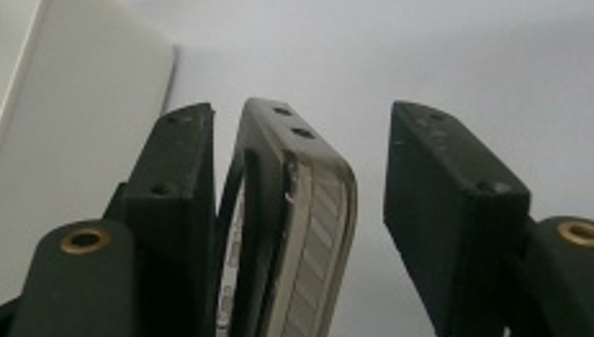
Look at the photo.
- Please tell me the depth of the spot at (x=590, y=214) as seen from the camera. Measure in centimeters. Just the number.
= 17.9
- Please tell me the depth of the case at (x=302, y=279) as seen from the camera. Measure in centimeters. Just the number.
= 7.8
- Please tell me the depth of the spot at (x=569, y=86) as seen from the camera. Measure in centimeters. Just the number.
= 19.5
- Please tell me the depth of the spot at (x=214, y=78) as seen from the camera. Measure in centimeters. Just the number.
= 31.9
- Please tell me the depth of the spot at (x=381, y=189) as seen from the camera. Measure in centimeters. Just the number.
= 22.9
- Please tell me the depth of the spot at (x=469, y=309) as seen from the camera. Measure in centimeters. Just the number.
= 8.2
